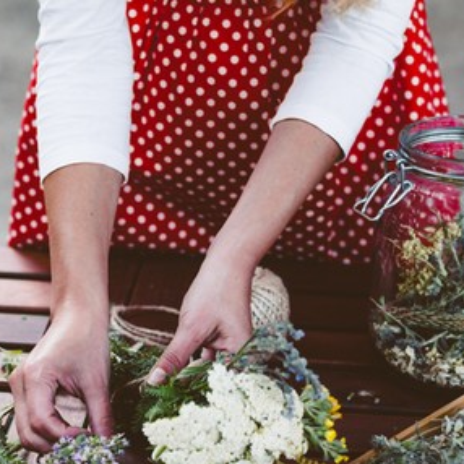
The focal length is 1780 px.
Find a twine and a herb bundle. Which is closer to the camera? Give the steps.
Twine: pixel (258, 307), depth ≈ 143.7 cm
Herb bundle: pixel (232, 419), depth ≈ 121.4 cm
Comparison: 121.4 < 143.7
Answer: herb bundle
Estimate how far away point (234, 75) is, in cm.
155.1
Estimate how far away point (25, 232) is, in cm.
166.5
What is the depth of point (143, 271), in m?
1.59
